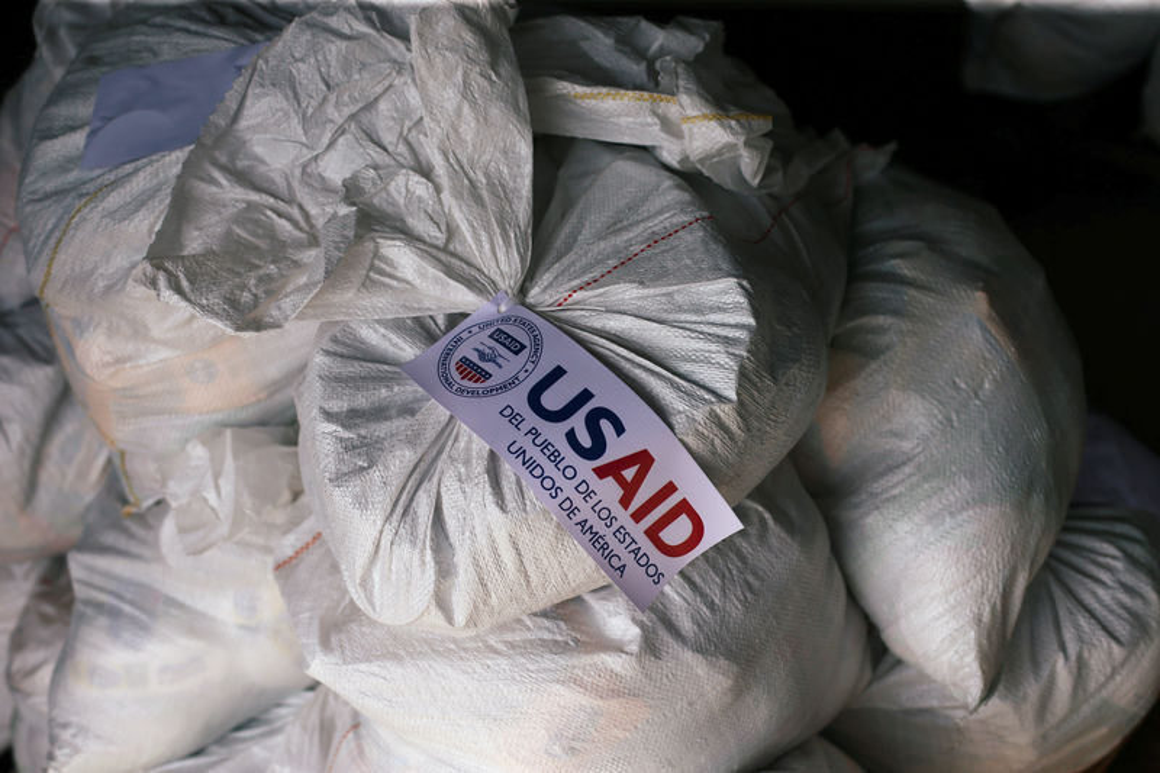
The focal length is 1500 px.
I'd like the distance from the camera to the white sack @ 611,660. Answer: 1054 millimeters
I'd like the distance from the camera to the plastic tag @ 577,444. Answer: 987 millimeters
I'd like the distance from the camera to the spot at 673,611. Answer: 1066 millimeters
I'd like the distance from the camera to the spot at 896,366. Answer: 1224 millimeters
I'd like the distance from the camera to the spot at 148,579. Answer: 1297 millimeters
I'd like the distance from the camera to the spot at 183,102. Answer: 1193 millimeters
